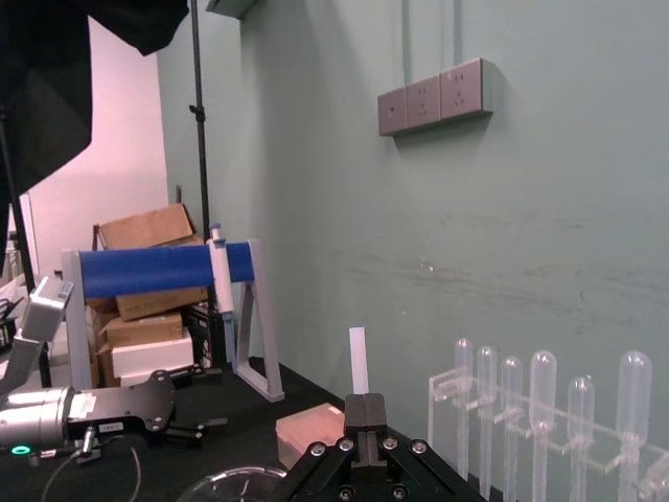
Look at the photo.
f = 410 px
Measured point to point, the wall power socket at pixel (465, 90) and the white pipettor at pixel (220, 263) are 509 mm apart.
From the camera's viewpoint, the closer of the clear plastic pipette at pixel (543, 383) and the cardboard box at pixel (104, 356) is the clear plastic pipette.
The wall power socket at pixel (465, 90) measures 89 mm across.
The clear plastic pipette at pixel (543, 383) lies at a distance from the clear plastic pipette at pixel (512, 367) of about 24 mm.
